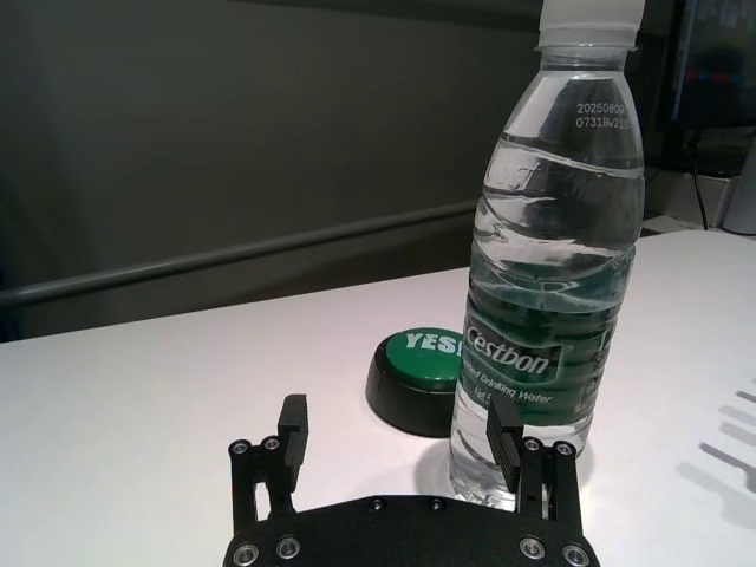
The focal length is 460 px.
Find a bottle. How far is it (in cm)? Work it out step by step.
Position in the image: (560, 207)
Opposite edges: (474, 231), (630, 269)
Apparent size = √((630 - 474)² + (269 - 231)²) = 161 px
Actual size ≈ 5.7 cm
Depth = focal length · actual size / apparent size = 460 · 5.7 / 161 = 16.3 cm
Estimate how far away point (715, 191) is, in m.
0.958
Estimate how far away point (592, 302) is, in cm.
16.3
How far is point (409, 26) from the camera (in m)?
0.713
